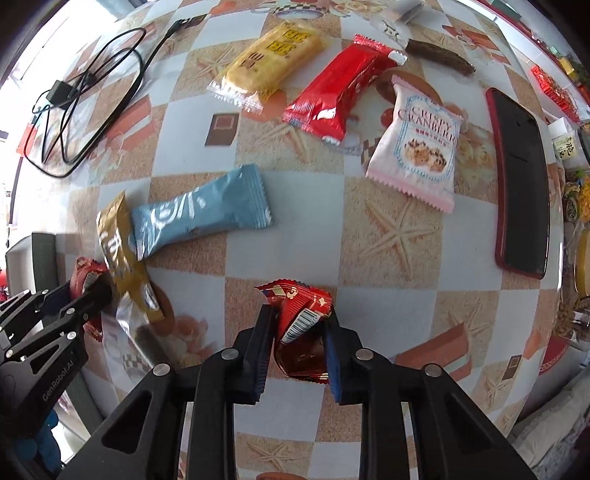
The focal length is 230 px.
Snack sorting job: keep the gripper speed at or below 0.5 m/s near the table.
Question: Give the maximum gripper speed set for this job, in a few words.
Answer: 0.5 m/s

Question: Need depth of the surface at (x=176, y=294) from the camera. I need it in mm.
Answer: 146

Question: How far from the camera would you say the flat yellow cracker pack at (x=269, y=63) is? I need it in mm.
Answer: 121

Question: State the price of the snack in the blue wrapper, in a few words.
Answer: Can't tell from the photo.

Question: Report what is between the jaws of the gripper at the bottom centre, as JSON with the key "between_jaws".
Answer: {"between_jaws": "small red wrapped snack"}

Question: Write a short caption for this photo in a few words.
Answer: Robot grippers among wrapped snacks on a table

